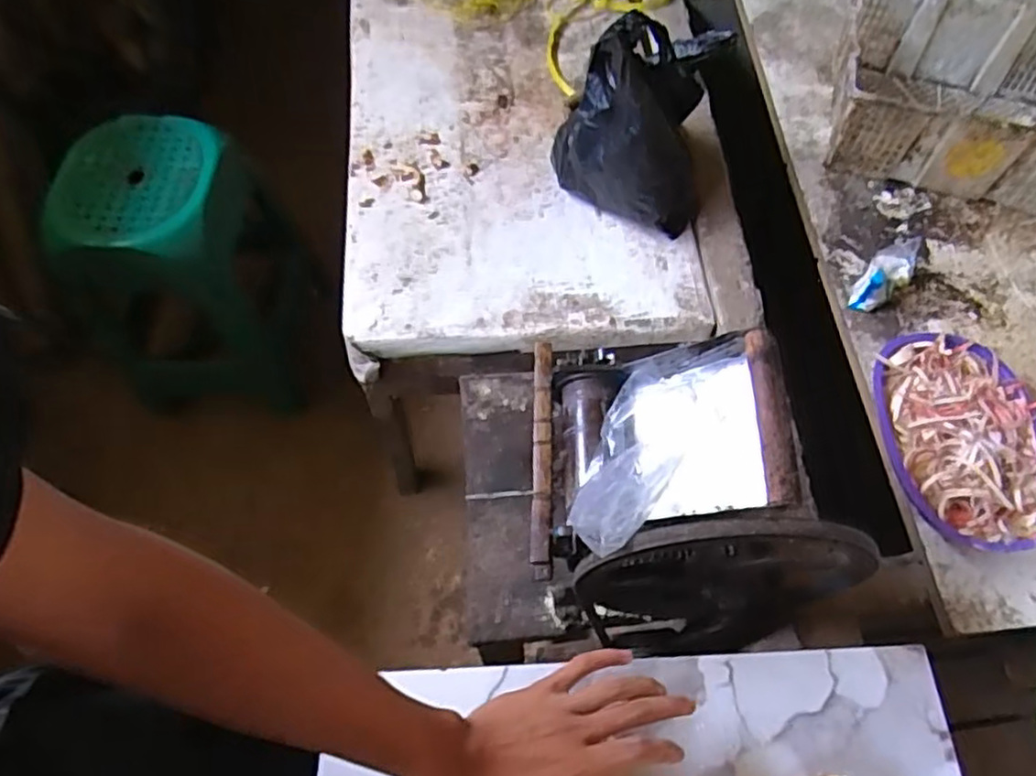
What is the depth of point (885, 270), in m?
1.029
